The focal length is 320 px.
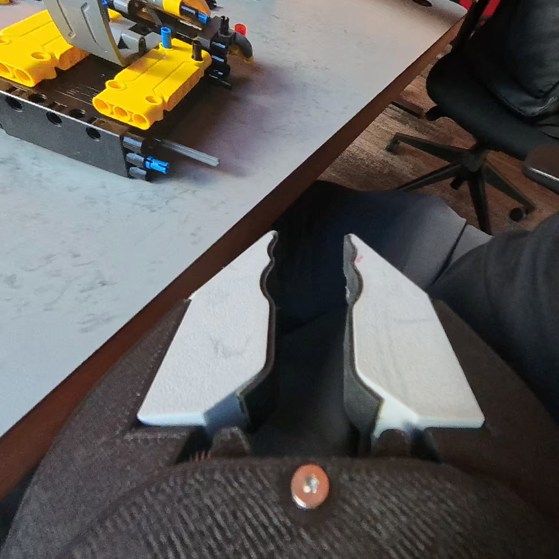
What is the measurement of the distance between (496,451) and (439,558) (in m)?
0.02

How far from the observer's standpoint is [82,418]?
69 mm

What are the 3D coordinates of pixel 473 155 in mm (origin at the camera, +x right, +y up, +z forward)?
(655, 420, 968)

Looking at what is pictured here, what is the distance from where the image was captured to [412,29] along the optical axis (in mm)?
347

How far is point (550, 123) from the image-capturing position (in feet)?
2.40

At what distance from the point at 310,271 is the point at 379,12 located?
1.101ft

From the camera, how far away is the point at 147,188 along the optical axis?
6.28 inches

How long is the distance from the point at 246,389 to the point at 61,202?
0.429 feet

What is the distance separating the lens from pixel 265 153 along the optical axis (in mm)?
186

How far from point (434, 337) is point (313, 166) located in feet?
0.51

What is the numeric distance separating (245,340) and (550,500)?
66mm

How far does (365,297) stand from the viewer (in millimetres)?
92

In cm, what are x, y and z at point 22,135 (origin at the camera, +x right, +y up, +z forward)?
(-11.6, 6.7, 15.6)

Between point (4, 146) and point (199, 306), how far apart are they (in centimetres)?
14.4

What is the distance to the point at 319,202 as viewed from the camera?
0.35 meters

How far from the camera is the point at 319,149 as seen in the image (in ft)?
0.66

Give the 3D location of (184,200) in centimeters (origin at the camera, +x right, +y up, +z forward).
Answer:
(-4.5, 4.0, 15.9)

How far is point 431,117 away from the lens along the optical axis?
39.89 inches
